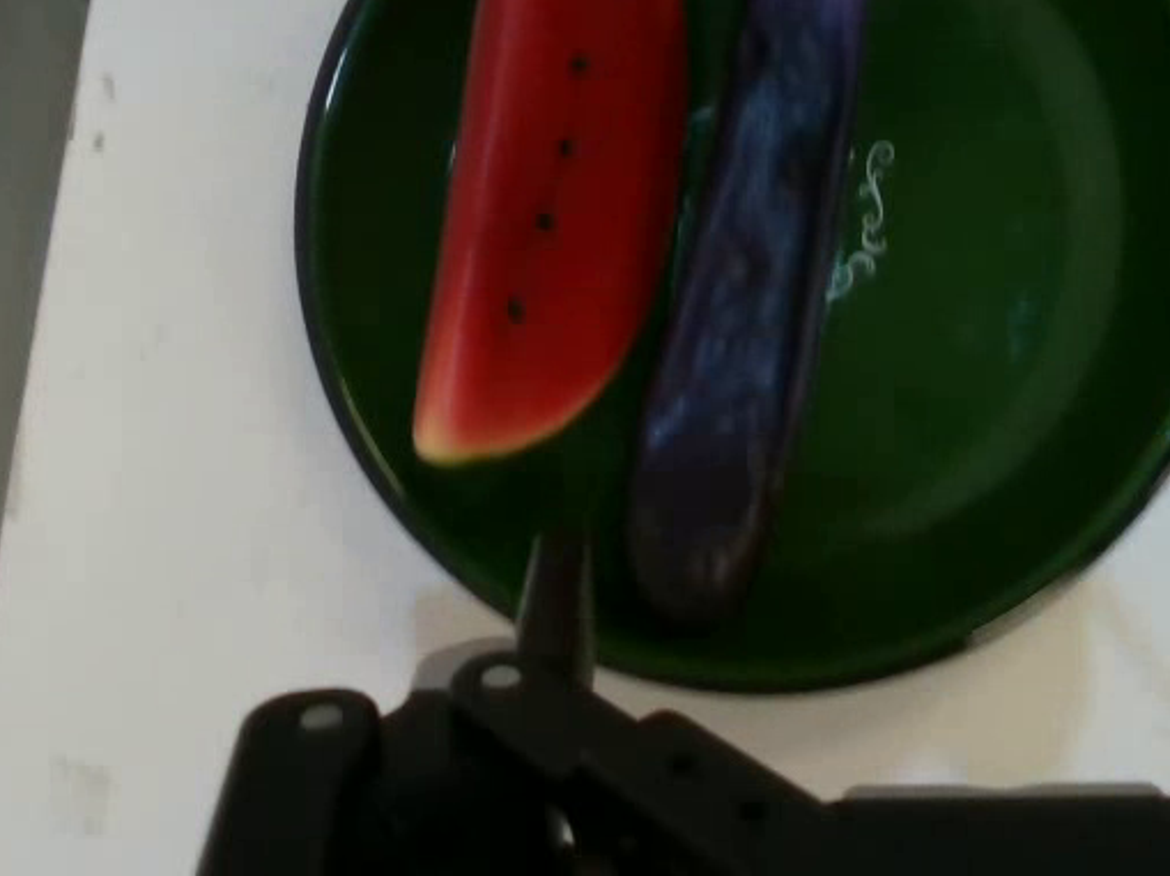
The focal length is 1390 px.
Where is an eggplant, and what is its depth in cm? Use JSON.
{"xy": [732, 382], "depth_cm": 31.8}
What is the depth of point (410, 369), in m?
0.355
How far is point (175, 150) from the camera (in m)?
0.393
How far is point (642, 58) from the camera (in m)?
0.317
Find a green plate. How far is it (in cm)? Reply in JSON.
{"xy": [1053, 162], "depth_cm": 33.8}
